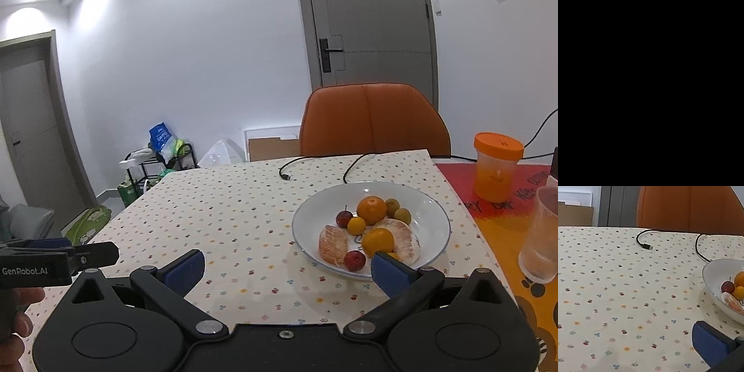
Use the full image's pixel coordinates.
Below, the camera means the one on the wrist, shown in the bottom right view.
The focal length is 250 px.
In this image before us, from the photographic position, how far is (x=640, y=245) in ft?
1.915

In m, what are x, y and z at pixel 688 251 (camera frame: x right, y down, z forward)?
(0.091, -0.066, 0.600)

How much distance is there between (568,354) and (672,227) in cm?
61.4

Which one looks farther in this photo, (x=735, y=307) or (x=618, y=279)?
(x=618, y=279)

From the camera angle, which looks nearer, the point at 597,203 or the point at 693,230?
the point at 693,230

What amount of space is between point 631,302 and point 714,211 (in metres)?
0.634

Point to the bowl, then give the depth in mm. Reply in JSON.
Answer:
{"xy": [713, 275], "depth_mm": 471}

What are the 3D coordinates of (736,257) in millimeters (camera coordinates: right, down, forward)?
(224, -53, 625)

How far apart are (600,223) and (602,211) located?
0.324 ft

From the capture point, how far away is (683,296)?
435 mm

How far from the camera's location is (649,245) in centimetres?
57.6

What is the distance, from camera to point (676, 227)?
2.746 ft

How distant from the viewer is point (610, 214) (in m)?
1.811

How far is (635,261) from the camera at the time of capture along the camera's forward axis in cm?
51.1

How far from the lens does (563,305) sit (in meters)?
0.359

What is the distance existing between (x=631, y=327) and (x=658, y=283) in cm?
13.3

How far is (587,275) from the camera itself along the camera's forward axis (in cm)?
44.0

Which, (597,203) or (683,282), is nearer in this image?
(683,282)
